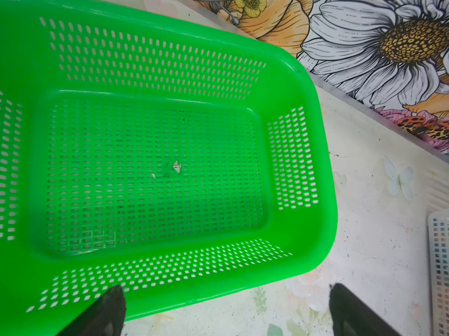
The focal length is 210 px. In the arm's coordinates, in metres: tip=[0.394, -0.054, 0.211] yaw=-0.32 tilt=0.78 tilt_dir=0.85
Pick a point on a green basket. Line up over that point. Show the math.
Green basket: at (135, 167)
Going straight down, the gripper lands at: (177, 260)
Offset right in the image ≈ -0.053 m
Offset up in the image ≈ 0.107 m
Image right, in the arm's axes = (cos(yaw), sin(yaw)) = (cos(-0.32), sin(-0.32)) = (0.949, -0.315)
Image up, in the arm's axes = (-sin(yaw), cos(yaw)) = (0.315, 0.949)
Move = offset right × image right + offset up × image up = -0.053 × (0.949, -0.315) + 0.107 × (0.315, 0.949) = (-0.017, 0.118) m
New position = tip + move = (0.394, -0.054) + (-0.017, 0.118) = (0.377, 0.064) m
Distance to move = √((-0.017)² + 0.118²) = 0.119 m
Lined up already (within 0.02 m)? 0.119 ≥ 0.02, so no
